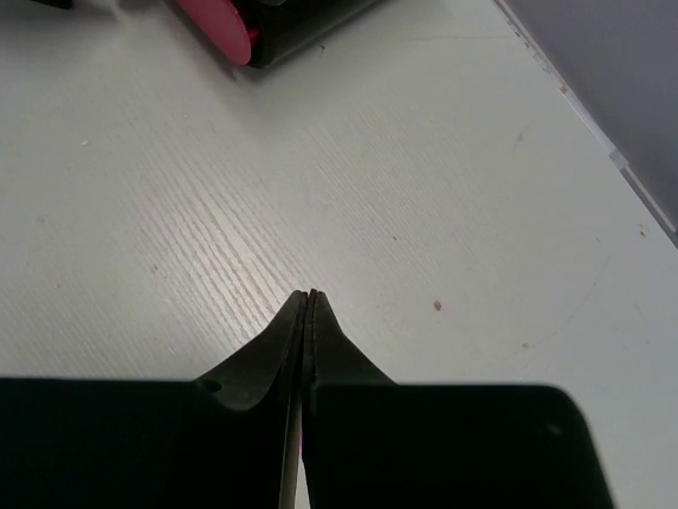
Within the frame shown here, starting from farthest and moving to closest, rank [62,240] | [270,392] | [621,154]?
1. [621,154]
2. [62,240]
3. [270,392]

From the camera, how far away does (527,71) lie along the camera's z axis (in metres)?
0.399

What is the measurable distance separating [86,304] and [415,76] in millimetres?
285

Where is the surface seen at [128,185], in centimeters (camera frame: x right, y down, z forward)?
(-13.1, -4.3, 28.4)

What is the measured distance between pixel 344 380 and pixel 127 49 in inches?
12.15

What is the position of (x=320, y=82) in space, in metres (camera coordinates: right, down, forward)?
(-0.014, -0.126, 0.339)

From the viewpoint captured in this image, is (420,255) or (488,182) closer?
(420,255)

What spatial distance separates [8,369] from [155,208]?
0.119 m

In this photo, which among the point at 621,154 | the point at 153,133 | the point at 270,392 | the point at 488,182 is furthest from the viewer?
the point at 621,154

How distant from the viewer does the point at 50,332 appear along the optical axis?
25.4 centimetres

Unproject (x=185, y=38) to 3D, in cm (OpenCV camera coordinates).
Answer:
(-10.7, -15.0, 31.6)

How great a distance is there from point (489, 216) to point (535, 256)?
0.157ft

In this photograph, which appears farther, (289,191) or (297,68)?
(297,68)

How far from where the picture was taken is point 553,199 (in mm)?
375

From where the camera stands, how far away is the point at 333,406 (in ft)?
0.108

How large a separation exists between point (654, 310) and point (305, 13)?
352 mm

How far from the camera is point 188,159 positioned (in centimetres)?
29.8

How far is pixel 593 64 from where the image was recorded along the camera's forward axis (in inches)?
15.63

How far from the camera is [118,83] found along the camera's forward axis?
0.296 metres

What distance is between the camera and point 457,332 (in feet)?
1.063

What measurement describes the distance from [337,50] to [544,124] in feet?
0.606

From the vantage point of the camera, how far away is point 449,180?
351 millimetres

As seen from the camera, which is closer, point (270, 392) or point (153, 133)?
point (270, 392)
